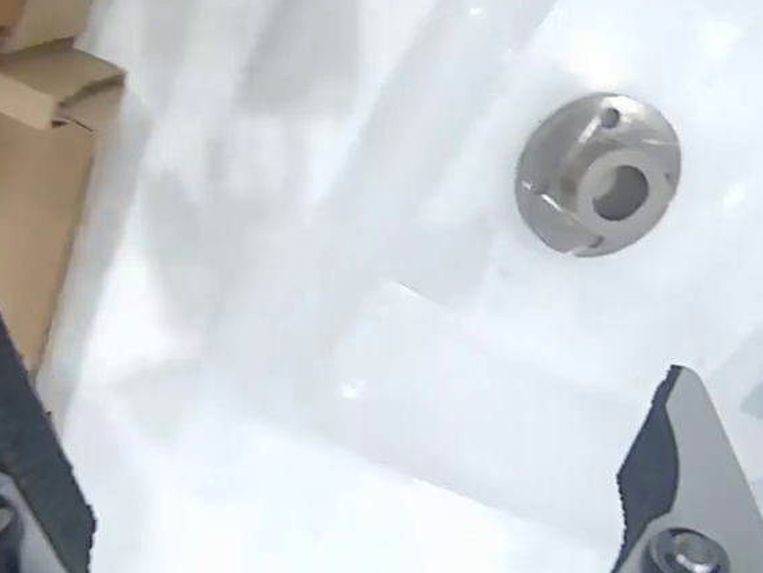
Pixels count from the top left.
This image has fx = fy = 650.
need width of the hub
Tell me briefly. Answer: Around 0.058 m across.
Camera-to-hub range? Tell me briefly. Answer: That's 0.206 m.
